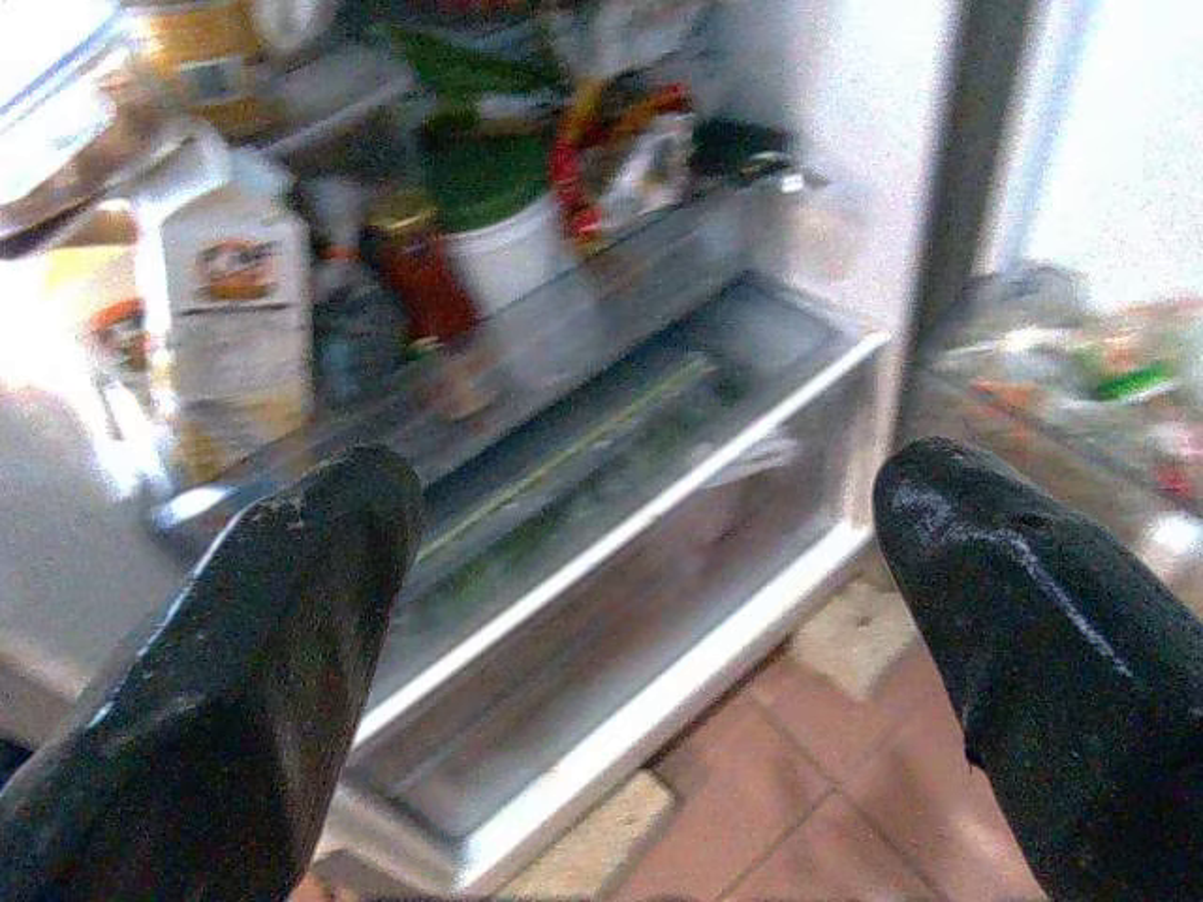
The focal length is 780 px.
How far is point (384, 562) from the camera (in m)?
0.087
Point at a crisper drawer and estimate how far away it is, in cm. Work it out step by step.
Location: (519, 649)
Opposite edges: (355, 777), (854, 335)
Size in pixels = √((854 - 355)² + (777 - 335)²) = 667 px
True size ≈ 47.4 cm
Depth = focal length · true size / size in pixels = 780 · 47.4 / 667 = 55.4 cm
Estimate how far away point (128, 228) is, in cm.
39.8
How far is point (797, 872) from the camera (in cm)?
72.4
